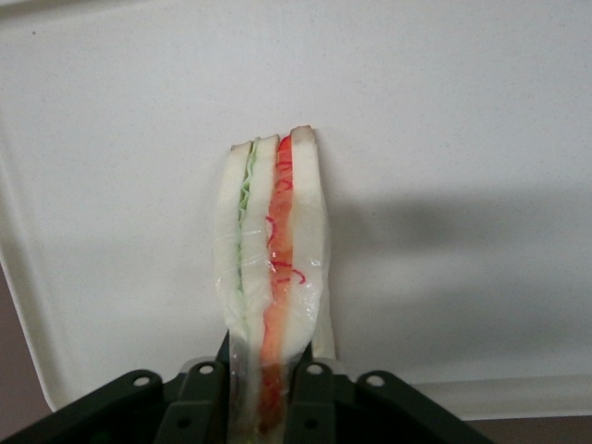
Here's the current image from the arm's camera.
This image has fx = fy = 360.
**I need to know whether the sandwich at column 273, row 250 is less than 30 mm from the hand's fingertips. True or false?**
false

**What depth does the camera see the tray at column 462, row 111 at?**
186 mm

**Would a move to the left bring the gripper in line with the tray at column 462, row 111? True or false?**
false

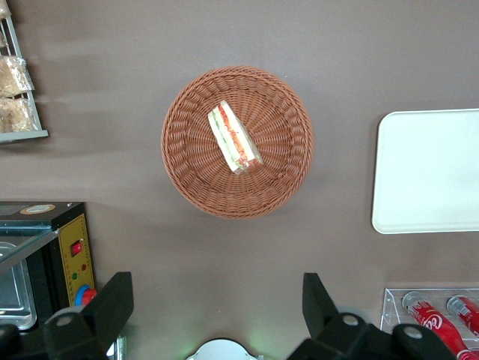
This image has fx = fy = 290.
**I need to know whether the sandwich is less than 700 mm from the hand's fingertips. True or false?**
true

